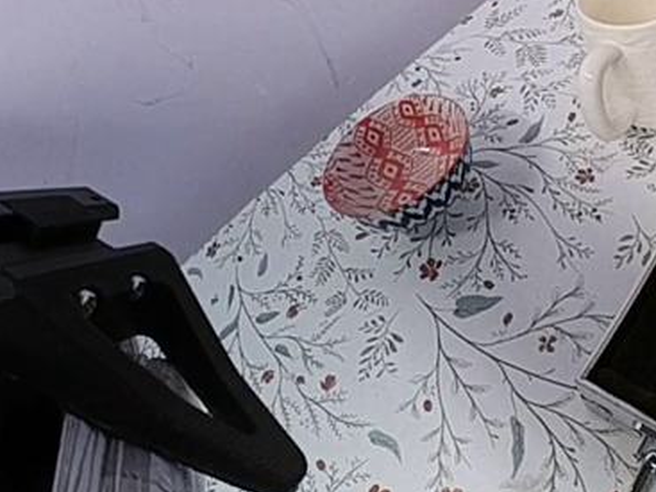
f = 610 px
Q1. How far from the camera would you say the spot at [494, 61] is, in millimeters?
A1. 527 mm

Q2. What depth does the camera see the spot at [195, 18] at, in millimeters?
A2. 564 mm

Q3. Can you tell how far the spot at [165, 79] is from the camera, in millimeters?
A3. 580 mm

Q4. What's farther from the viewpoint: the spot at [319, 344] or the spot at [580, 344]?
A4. The spot at [319, 344]

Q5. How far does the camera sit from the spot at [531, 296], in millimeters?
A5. 360 mm

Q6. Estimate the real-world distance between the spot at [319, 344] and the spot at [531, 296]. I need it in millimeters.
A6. 157 mm

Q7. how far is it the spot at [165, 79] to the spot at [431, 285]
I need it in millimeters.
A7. 344 mm

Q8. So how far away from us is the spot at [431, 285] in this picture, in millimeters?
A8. 411 mm

